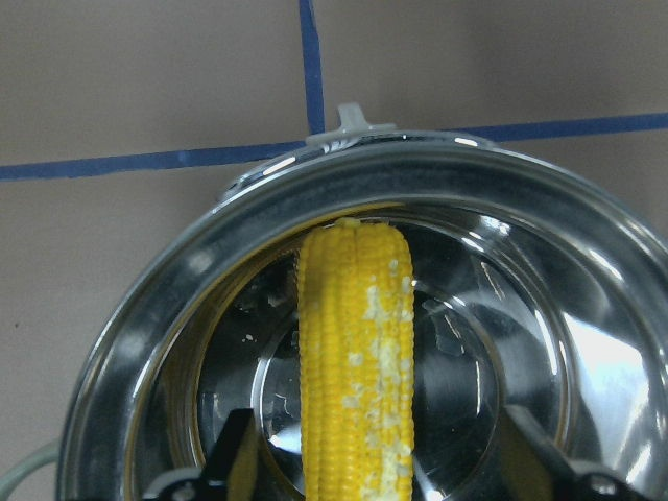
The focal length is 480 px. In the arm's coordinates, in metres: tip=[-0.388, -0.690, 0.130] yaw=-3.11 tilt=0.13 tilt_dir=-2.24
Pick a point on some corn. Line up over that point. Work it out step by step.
Corn: pixel (353, 268)
Spot straight below the gripper: (359, 390)
Gap right in the image ≈ -0.001 m
Gap up in the image ≈ 0.050 m
Image right, in the arm's axes = (cos(yaw), sin(yaw)) = (cos(-3.11), sin(-3.11)) = (-1.000, -0.032)
Image up, in the arm's axes = (-sin(yaw), cos(yaw)) = (0.032, -1.000)
Move = gap right × image right + gap up × image up = -0.001 × (-1.000, -0.032) + 0.050 × (0.032, -1.000) = (0.003, -0.050) m
New position = tip + move = (-0.388, -0.690) + (0.003, -0.050) = (-0.385, -0.740) m
Length of the move = √(0.003² + (-0.050)²) = 0.050 m
Lined up before moving (within 0.02 m)? 0.050 ≥ 0.02, so no
